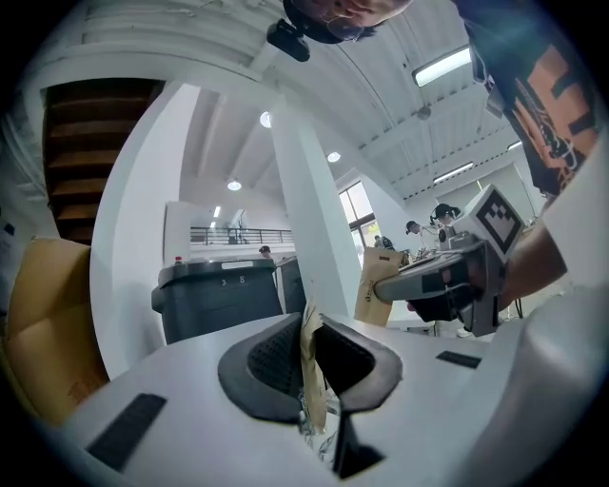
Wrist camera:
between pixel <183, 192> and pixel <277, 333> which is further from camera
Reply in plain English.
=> Pixel <183, 192> is more distant.
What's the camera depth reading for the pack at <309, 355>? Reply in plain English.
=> 0.09 metres from the camera.
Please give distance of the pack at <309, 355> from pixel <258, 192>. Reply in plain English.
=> I get 7.13 metres.
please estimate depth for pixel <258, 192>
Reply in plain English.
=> Pixel <258, 192> sits about 6.42 metres away.
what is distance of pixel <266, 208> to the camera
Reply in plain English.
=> Depth: 6.84 metres.
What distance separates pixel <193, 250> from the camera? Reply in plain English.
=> 4.68 metres, roughly.
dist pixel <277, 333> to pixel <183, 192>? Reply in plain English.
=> Roughly 6.74 metres in a straight line.
